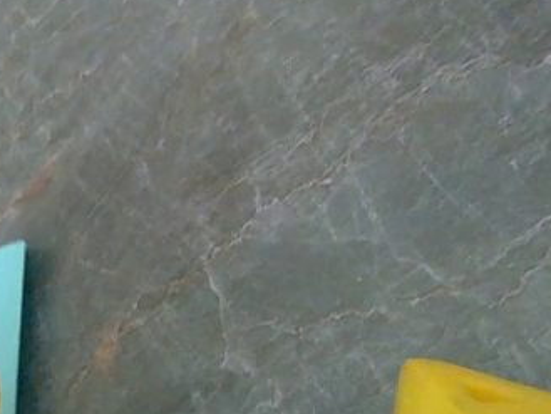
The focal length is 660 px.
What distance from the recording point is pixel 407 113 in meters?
0.242

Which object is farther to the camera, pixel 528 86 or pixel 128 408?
pixel 128 408

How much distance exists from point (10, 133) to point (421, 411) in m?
0.315

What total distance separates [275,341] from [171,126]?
10.8 cm

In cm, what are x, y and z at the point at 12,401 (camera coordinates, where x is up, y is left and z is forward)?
(-9.0, 12.1, 29.8)

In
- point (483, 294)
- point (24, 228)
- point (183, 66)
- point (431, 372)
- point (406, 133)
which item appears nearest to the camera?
point (431, 372)

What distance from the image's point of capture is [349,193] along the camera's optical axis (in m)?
0.246

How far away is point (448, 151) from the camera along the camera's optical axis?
0.760 ft

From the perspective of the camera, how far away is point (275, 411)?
0.241 meters

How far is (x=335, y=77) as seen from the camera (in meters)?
0.259

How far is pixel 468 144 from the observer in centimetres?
22.9

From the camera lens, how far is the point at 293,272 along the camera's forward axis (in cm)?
24.9

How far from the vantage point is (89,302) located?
0.294 meters

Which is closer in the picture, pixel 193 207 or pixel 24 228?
pixel 193 207

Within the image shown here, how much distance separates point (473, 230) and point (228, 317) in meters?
0.096

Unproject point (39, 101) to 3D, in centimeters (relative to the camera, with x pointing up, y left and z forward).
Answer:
(5.7, 12.9, 34.3)

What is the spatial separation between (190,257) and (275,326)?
0.049m

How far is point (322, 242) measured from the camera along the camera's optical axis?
9.71 inches

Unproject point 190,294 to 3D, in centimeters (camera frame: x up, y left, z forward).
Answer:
(-3.5, 3.5, 26.9)

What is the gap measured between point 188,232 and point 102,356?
6.6 cm

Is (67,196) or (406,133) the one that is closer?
(406,133)

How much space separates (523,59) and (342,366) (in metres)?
0.120

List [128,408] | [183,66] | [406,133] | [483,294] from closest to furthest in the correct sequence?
[483,294] < [406,133] < [128,408] < [183,66]
